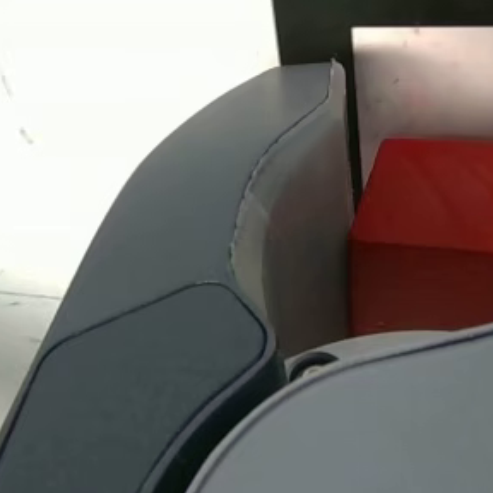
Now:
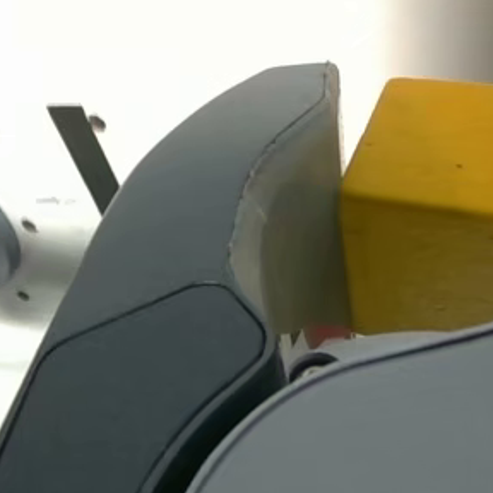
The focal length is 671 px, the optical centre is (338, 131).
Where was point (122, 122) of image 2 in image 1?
out of view
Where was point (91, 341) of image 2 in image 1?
on the gripper
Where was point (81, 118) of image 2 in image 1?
out of view
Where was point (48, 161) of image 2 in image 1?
out of view
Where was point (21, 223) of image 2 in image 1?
out of view
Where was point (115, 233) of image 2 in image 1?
on the gripper
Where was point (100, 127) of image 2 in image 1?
out of view
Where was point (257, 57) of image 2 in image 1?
out of view
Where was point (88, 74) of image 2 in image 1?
out of view
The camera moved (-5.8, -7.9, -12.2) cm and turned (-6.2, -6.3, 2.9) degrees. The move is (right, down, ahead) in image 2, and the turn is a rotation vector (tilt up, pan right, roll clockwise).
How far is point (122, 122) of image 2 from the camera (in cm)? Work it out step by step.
In image 1: out of view, so can't triangulate
Depth ≈ 29.6 cm
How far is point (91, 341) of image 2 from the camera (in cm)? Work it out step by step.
In image 1: it moves with the camera, so can't triangulate
Depth ≈ 7.0 cm
